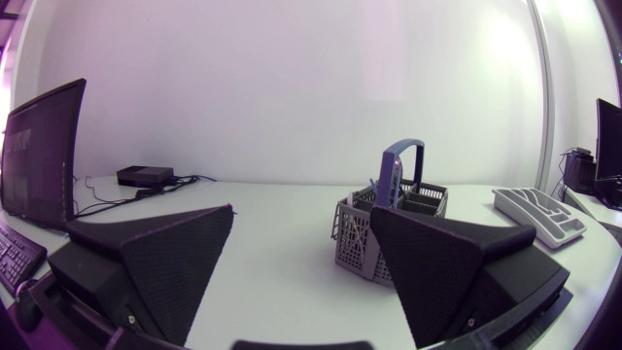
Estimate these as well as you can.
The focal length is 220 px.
Q: What's the depth of the point at x=329, y=173 in this frame (m)?
A: 0.805
Q: The point at x=240, y=19 — depth (m)?
A: 0.701
Q: does the point at x=441, y=105 exceed 0.4m in distance from the camera
A: Yes.
Q: Estimate how far from the lens the point at x=377, y=32 is. I need it in m.
A: 0.700
Q: how far away is the point at x=265, y=298 from the point at x=243, y=130
I need it in m.
A: 0.620
